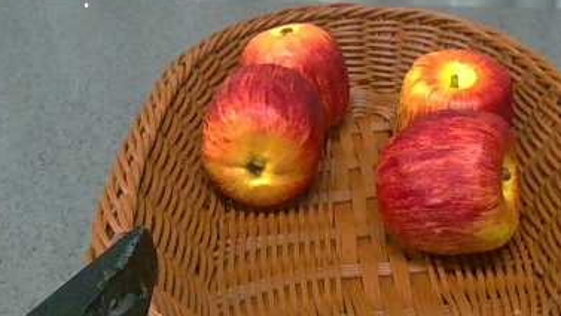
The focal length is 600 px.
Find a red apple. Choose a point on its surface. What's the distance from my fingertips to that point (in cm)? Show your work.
Where the fingertips would meet: pixel (393, 236), depth ≈ 10.2 cm
Red apple: pixel (307, 49), depth ≈ 35.4 cm
Ahead = object depth - fingertip depth = 35.4 - 10.2 = 25.2 cm
Right of the fingertips ≈ -2.9 cm
Down from the fingertips ≈ -5.8 cm
Distance = √(ahead² + right² + down²) = √(25.2² + (-2.9)² + (-5.8)²) = 26.0 cm
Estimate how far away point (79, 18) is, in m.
0.602
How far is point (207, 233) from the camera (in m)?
0.297
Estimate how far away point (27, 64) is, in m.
0.506
